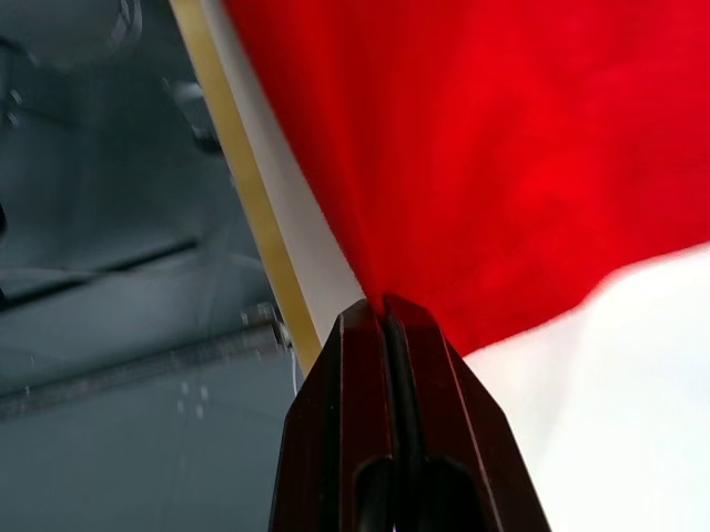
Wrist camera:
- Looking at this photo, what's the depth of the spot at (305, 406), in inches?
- 2.5 inches
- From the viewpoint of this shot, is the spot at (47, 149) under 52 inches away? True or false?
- true
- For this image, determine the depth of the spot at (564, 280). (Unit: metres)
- 0.117 metres
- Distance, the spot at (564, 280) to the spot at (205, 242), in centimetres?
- 75.0 centimetres
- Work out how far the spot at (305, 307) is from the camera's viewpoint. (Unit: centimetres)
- 10.8 centimetres
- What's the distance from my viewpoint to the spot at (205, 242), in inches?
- 31.1 inches
